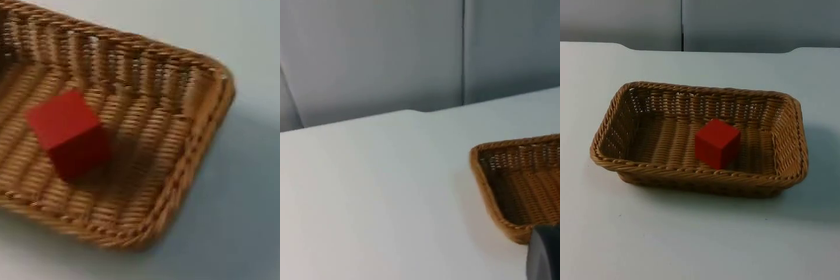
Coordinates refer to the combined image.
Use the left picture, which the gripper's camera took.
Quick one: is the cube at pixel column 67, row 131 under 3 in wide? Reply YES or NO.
YES

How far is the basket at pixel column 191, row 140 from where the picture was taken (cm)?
48.9 cm

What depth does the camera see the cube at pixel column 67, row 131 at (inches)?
19.9 in

